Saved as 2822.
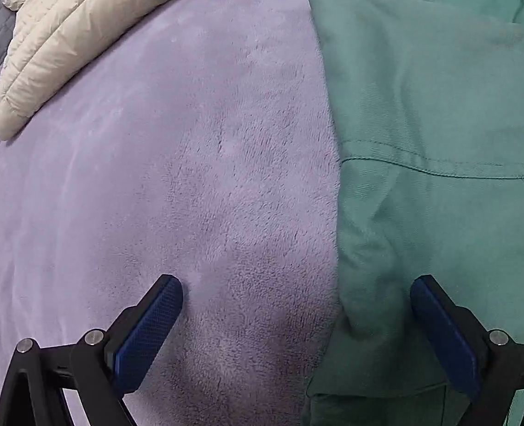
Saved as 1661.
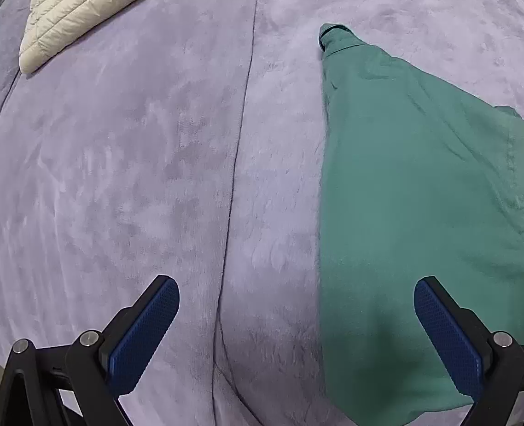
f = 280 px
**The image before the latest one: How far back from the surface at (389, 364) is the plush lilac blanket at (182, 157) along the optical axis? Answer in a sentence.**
Seen from the camera, the plush lilac blanket at (182, 157) lies further off than the surface at (389, 364) by about 4.8 centimeters.

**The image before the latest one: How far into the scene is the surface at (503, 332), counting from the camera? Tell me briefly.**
The scene depth at the surface at (503, 332) is 5.7 centimeters.

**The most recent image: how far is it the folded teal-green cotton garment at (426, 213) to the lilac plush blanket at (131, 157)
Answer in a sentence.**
Going straight from the folded teal-green cotton garment at (426, 213) to the lilac plush blanket at (131, 157) covers 29.4 centimeters.

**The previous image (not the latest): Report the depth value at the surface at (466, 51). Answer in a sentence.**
From where the picture was taken, the surface at (466, 51) is about 11.0 centimeters away.

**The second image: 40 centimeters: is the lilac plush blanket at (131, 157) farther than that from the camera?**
no

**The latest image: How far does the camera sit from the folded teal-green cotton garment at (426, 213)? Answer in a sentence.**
The folded teal-green cotton garment at (426, 213) is at a depth of 18.9 centimeters.

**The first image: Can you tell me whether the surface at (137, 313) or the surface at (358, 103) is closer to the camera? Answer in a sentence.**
Of the surface at (137, 313) and the surface at (358, 103), the shallower in depth is the surface at (137, 313).

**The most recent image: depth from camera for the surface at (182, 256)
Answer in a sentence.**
From where the picture was taken, the surface at (182, 256) is about 26.1 centimeters away.

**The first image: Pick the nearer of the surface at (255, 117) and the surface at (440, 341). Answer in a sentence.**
Of the surface at (255, 117) and the surface at (440, 341), the camera is closer to the surface at (440, 341).

